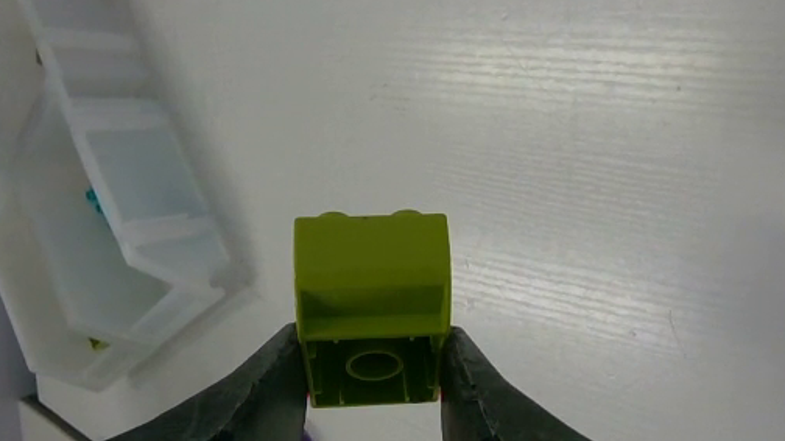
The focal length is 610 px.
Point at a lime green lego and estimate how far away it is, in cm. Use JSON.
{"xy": [371, 304], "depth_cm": 12.6}
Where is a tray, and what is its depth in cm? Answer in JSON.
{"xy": [75, 204], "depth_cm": 49.5}
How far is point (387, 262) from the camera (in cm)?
12.2
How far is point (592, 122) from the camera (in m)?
0.272
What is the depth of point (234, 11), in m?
0.403
